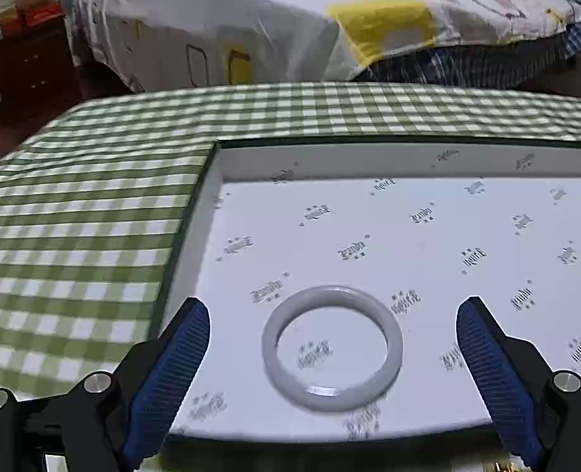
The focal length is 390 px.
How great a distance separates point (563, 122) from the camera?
1.273 ft

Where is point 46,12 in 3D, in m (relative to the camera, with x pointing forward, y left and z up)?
(1.463, 1.301, 1.092)

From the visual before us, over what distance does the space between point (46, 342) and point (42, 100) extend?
2.035 meters

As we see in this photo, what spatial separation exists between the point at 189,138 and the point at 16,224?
0.649ft

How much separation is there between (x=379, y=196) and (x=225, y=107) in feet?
0.824

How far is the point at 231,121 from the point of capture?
16.38 inches

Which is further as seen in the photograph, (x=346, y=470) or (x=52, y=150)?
(x=52, y=150)

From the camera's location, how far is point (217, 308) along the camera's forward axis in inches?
8.51

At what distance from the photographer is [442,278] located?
0.219m

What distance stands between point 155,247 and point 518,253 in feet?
0.802

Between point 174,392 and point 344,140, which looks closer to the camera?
point 174,392

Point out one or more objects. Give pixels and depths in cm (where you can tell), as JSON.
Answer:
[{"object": "bed", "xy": [309, 4], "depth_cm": 49.7}, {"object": "white bangle", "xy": [332, 348]}, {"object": "big flat white tray", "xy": [397, 238], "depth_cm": 24.6}]

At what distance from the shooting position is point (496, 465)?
0.137m

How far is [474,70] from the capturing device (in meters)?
0.708

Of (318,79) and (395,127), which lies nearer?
(395,127)

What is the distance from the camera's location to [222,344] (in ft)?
0.652

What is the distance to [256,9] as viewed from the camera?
0.564m

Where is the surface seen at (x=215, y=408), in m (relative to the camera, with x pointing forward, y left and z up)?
(0.172, 0.037, -0.083)
